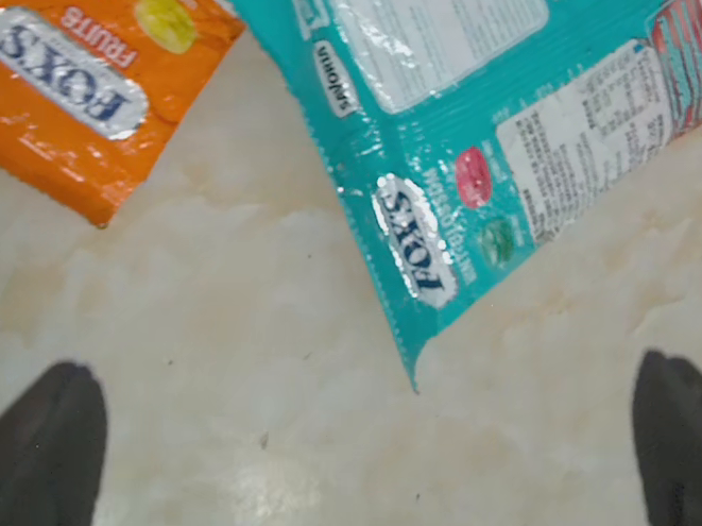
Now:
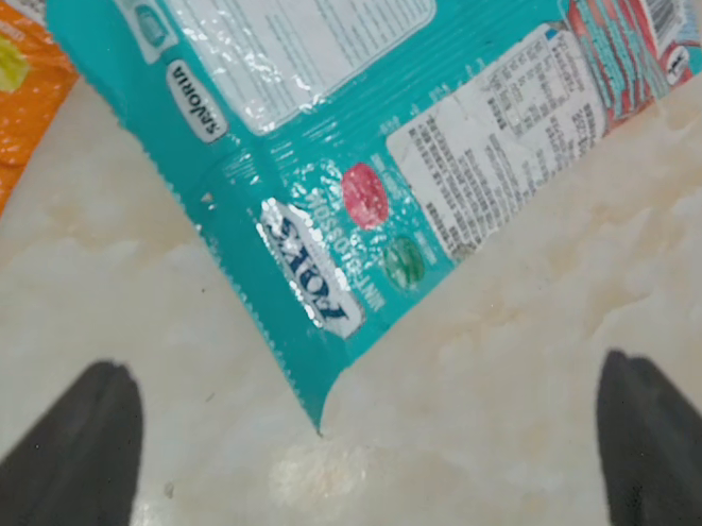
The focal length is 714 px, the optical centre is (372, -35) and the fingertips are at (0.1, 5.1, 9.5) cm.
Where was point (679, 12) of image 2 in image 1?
out of view
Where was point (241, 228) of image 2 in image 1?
[361, 199]
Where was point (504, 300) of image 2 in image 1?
[564, 290]
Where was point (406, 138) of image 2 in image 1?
[513, 129]
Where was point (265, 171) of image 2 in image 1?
[390, 147]
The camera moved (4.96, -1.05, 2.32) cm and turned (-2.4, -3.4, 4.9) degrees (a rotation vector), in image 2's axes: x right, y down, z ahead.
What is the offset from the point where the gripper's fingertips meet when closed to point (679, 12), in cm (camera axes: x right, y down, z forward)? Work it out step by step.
In image 1: out of view, so can't triangulate
Depth ~ 22.7 cm
Right of the camera = (x - centre x) * depth / focal length = (679 - 372) * 22.7 / 714 = 9.8 cm
Down from the camera = (y - centre y) * depth / focal length = (12 - (-35)) * 22.7 / 714 = 1.5 cm
From the fingertips = (right, down, depth) - fingertips = (9.8, 1.5, 22.7) - (0.1, 5.1, 9.5) = (9.7, -3.6, 13.2) cm
If I closed now, would that point be between the fingertips? no
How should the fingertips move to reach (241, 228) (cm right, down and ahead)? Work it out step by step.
In image 1: (361, 199)
Lens distortion: small
Without the rotation = (361, 199) rotated by (2.4, 3.4, -4.9) degrees = (422, 165)
Parallax in x = 422 - 241 = 181 px
Pixels from centre = 422 - 372 = 50 px
Depth = (focal length * move right - pixels from centre * move ahead) / parallax = (714 * 4.96 - 50 * 2.32) / 181 = (3541.44 - 116) / 181 = 3425.44 / 181 = 18.9 cm
Right of the camera ~ -3.5 cm
Down from the camera ~ 6.5 cm
From the fingertips = (right, down, depth) - fingertips = (-3.5, 6.5, 18.9) - (0.1, 5.1, 9.5) = (-3.6, 1.4, 9.4) cm
If I closed now, would that point be between the fingertips? no
